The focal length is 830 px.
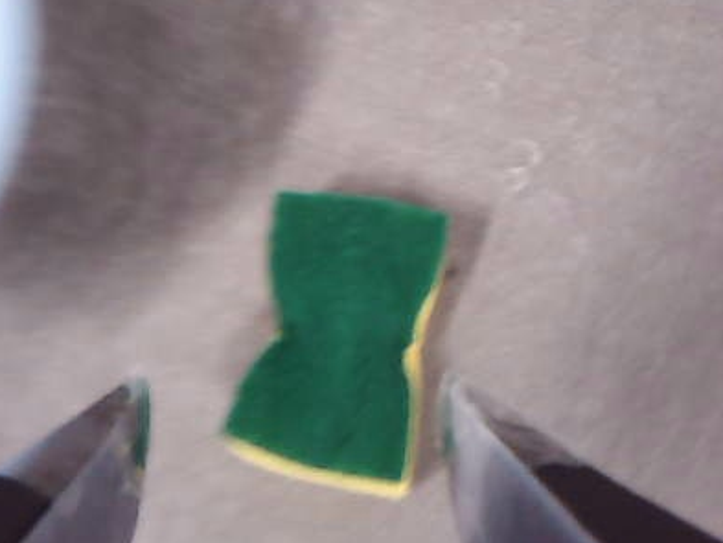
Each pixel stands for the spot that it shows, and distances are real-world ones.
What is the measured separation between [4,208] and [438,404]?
21.3 centimetres

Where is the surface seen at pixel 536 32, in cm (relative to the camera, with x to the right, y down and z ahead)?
(7.2, -10.0, 34.9)

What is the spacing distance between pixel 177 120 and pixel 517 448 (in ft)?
0.958

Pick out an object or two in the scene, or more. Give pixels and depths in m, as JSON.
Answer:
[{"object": "sponge", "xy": [343, 337], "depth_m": 0.295}]

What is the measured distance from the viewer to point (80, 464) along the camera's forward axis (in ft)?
0.318

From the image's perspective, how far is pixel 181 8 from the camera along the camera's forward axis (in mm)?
382

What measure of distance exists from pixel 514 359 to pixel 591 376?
0.027m

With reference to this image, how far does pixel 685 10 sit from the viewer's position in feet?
1.115

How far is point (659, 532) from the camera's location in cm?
9.0

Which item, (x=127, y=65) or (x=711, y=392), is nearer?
(x=711, y=392)

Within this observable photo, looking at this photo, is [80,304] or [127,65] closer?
[80,304]

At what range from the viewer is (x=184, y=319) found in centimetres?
34.2

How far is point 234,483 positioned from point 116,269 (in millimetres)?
104

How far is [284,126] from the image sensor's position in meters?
0.357

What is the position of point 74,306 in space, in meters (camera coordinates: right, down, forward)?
(-0.124, 0.015, 0.351)

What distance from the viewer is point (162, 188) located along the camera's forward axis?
35.8cm

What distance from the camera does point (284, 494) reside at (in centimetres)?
31.8
